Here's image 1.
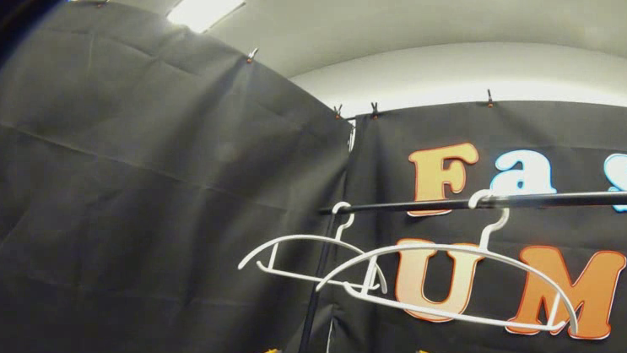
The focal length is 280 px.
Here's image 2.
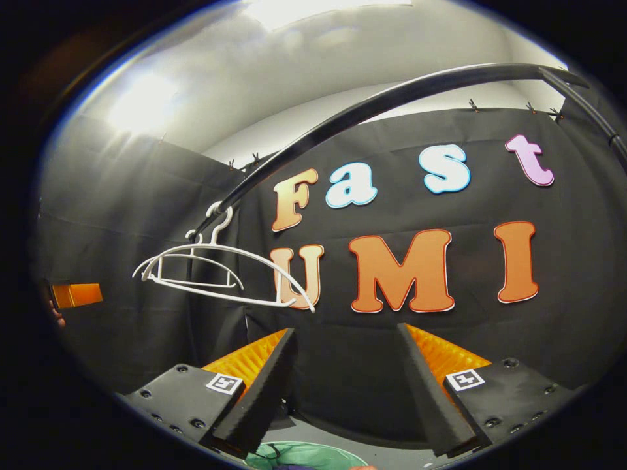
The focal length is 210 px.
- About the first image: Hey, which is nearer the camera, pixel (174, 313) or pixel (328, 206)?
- Pixel (174, 313).
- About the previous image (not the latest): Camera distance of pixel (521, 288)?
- 52.2 cm.
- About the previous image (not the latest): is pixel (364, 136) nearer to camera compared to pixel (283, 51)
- Yes.
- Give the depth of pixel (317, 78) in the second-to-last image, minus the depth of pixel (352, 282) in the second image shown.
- 222.2 cm.
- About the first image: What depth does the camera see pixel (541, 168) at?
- 63.5 cm.
